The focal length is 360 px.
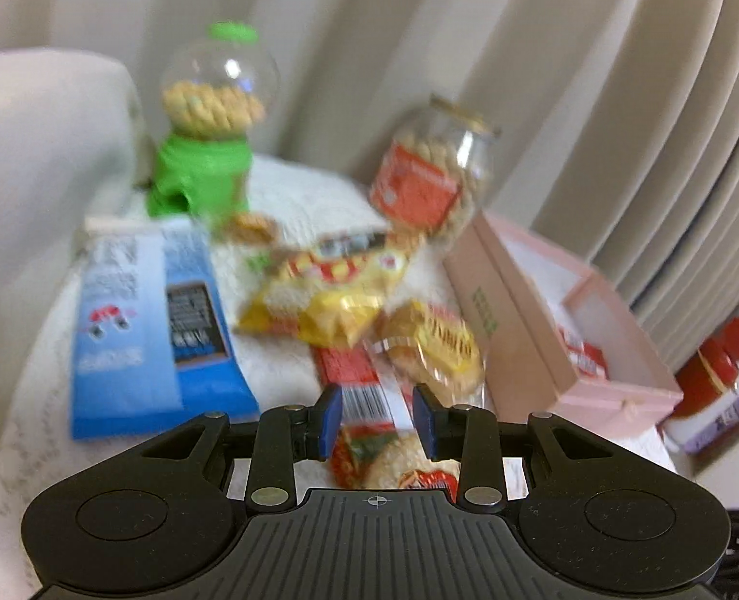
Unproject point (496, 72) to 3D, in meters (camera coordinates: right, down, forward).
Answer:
(0.161, -0.292, 0.374)

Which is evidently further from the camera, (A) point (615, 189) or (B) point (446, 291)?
(A) point (615, 189)

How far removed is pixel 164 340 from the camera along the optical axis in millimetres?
156

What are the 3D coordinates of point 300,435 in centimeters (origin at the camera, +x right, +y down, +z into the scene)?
(-1.9, 3.8, 9.5)

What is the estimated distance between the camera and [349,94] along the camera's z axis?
36.9 cm

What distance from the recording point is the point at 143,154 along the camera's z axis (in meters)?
0.222

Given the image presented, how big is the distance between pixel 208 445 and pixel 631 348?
1.325 feet

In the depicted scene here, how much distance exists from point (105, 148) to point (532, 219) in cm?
57.7

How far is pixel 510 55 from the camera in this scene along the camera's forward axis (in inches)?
13.99

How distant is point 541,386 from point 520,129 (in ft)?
1.189

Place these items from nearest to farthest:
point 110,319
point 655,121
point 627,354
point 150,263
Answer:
point 110,319 < point 150,263 < point 627,354 < point 655,121

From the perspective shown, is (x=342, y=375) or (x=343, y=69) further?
(x=343, y=69)

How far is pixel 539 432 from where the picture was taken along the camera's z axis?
0.079m

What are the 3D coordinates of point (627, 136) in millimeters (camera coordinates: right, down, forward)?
(386, -248, 398)

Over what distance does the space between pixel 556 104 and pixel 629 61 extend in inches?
7.16

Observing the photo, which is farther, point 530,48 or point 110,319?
point 530,48

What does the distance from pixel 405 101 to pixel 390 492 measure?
40.8 cm

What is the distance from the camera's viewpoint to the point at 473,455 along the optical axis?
73 millimetres

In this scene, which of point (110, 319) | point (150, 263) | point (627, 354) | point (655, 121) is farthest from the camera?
point (655, 121)

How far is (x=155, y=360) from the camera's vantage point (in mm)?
147

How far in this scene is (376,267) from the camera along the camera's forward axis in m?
0.194

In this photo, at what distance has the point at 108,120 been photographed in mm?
157

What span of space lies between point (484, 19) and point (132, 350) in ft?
1.553
